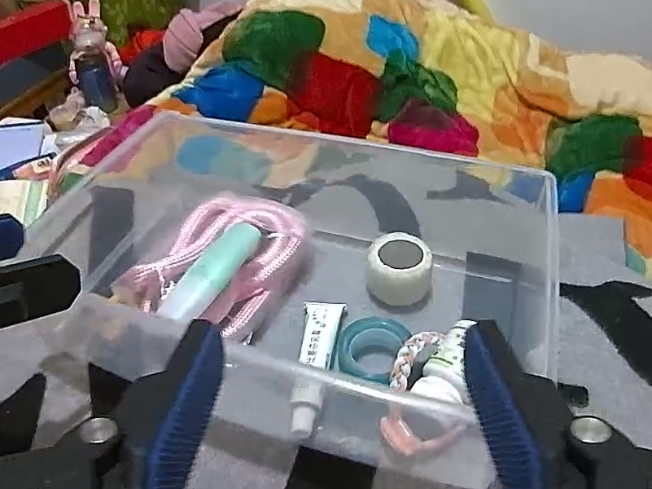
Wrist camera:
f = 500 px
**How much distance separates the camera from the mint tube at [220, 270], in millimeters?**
248 millimeters

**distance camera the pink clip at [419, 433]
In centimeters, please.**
17.5 centimeters

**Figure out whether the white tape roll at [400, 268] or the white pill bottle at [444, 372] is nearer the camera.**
The white pill bottle

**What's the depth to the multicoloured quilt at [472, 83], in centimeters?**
79.5 centimeters

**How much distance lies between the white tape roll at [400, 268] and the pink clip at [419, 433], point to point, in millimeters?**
117 millimeters

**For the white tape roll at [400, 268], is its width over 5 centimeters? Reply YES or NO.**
NO

